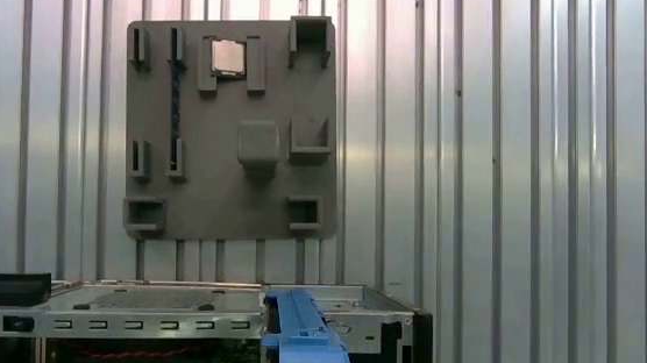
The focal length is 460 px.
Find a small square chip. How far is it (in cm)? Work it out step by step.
Position in the image: (226, 56)
Endpoints: (228, 41), (228, 75)
Size in pixels = 75 - 41 = 34 px
True size ≈ 3.3 cm
Depth = focal length × true size / size in pixels = 460 × 3.3 / 34 = 44.6 cm
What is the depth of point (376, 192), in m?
0.469
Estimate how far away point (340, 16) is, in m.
0.472
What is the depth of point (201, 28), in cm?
45.6
